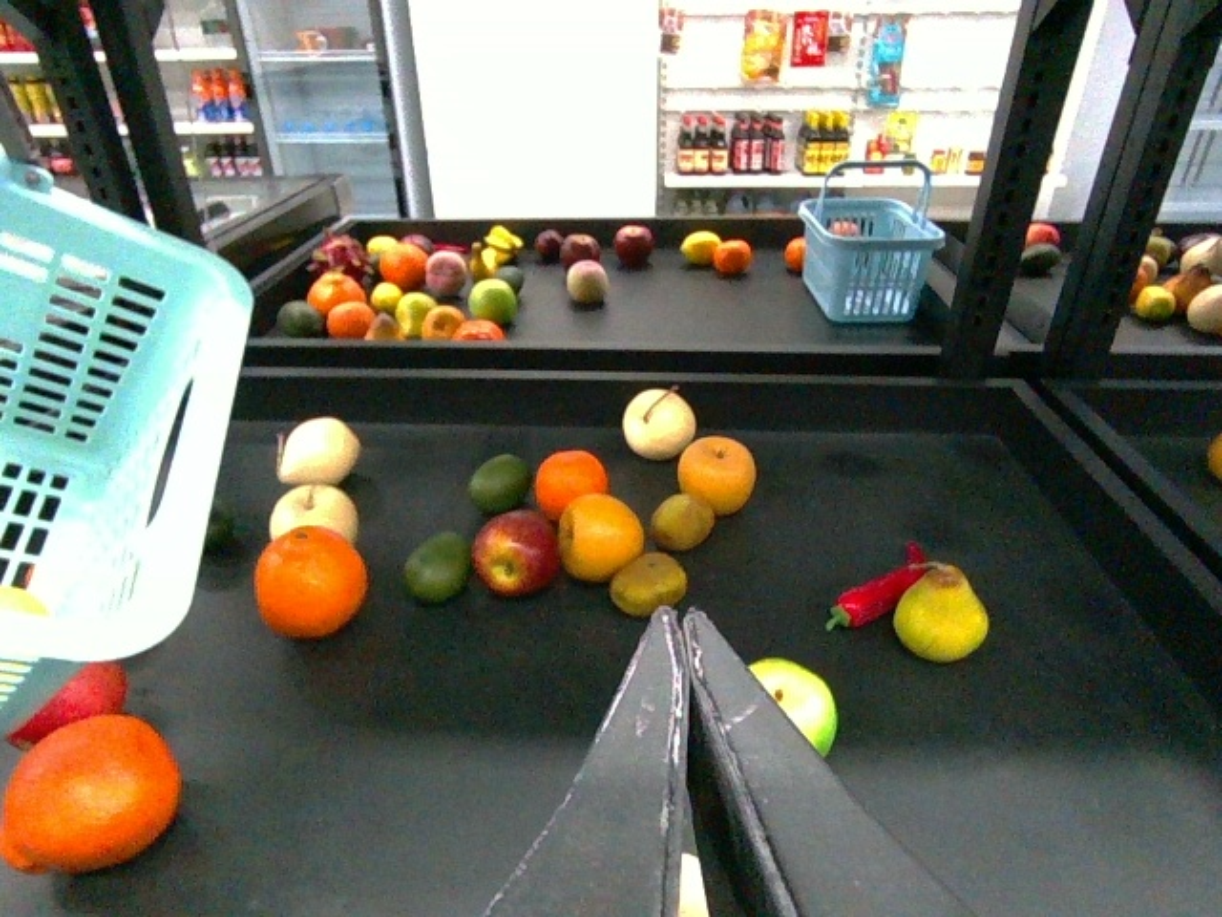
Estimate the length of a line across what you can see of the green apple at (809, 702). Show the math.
Real span ≈ 6.8 cm
Edges: (772, 658), (836, 734)
Apparent span = √((836 - 772)² + (734 - 658)²) = 99 px
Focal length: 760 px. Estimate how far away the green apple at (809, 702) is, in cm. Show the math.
Distance from the camera = focal length · real span / apparent span = 760 · 6.8 / 99 = 52.2 cm
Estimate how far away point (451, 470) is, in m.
0.921
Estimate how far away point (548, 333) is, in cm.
132.0
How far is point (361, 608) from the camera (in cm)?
71.7
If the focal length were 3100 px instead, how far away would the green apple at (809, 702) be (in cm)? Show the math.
Distance from the camera = focal length · real span / apparent span = 3100 · 6.8 / 99 = 212.9 cm
